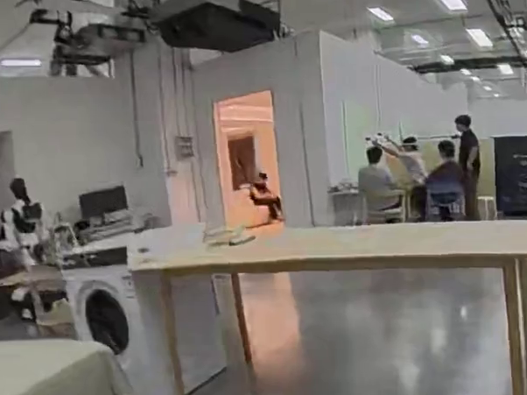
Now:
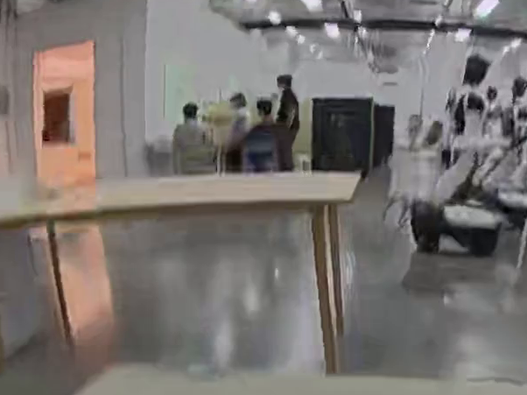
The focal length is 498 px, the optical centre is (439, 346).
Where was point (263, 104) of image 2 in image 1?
[445, 146]
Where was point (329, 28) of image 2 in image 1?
[502, 66]
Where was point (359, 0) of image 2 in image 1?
out of view
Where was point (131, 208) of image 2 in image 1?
[306, 260]
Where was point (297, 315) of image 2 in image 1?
[486, 361]
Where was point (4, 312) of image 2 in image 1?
[184, 350]
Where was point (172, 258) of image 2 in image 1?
[358, 300]
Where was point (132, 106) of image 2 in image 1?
[315, 150]
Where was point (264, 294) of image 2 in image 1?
[452, 338]
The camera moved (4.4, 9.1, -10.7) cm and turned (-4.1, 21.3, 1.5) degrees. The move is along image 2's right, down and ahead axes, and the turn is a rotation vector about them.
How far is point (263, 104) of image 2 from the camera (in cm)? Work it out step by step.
Match in image 1: (445, 146)
Lens distortion: too large to triangulate
Estimated depth ≈ 570.9 cm
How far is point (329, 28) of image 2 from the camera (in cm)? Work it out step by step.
Match in image 1: (502, 66)
Lens distortion: too large to triangulate
Estimated depth ≈ 646.9 cm
